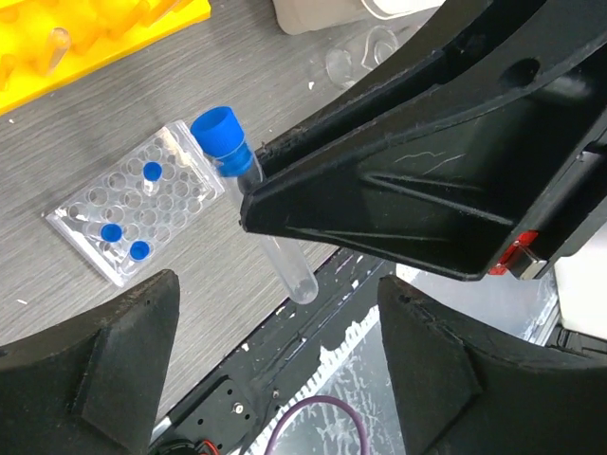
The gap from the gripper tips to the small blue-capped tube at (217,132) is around 6.4 centimetres.
